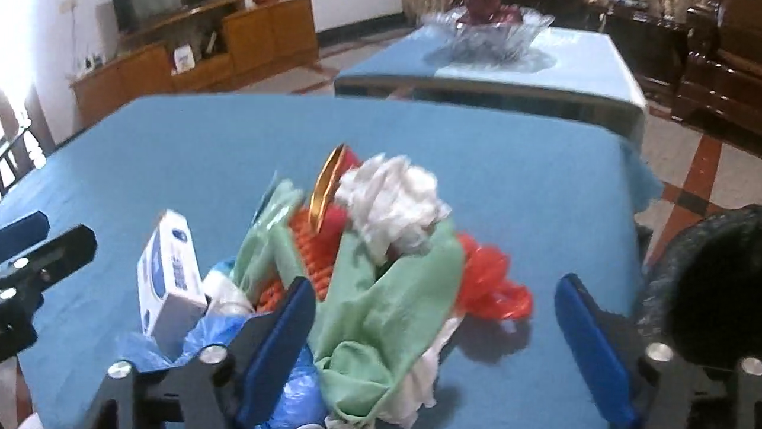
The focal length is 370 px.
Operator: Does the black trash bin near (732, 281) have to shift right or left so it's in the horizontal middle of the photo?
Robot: left
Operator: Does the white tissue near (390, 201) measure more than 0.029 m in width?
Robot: yes
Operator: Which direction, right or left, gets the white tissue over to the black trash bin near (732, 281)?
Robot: right
